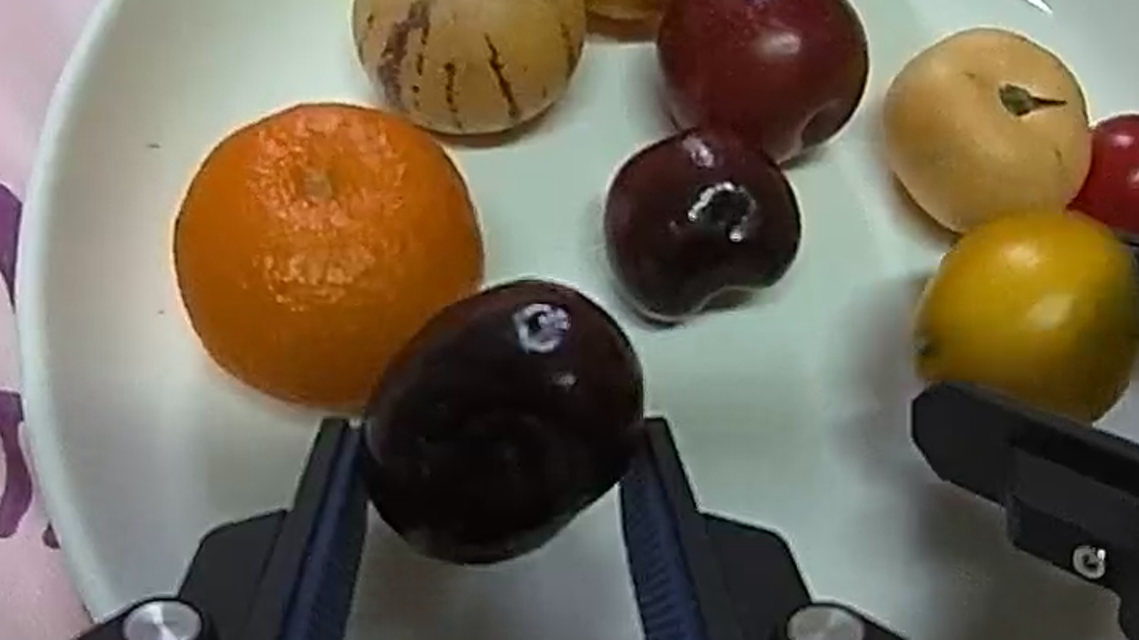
**To have a horizontal scan of the image reach the dark plum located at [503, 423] only after the orange located at [325, 228], should it begin at the left or right edge?**
left

**In a 1x2 grid whose cells are indexed by decreasing x, which cell contains the orange located at [325, 228], column 1 or column 0?**
column 1

**Suppose the photo is turned upside down. Does the dark plum end up nearer the bottom than the pale yellow round fruit located at [467, 12]?**
no

**When handing tools across in bottom-to-top image order, which of the pale yellow round fruit located at [467, 12] or the dark plum passes over last?**
the pale yellow round fruit

**Suppose a person claims the dark plum is farther from the lens than the pale yellow round fruit located at [467, 12]. Is that person right or wrong?**
wrong

